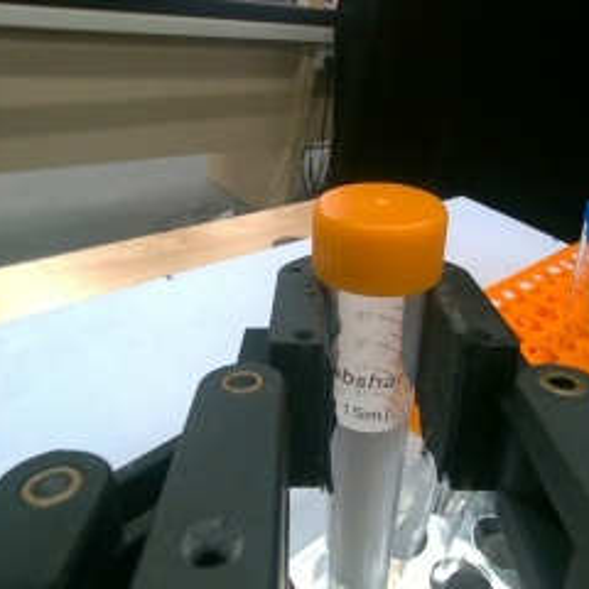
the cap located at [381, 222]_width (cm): 2.2
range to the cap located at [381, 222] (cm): 8.5
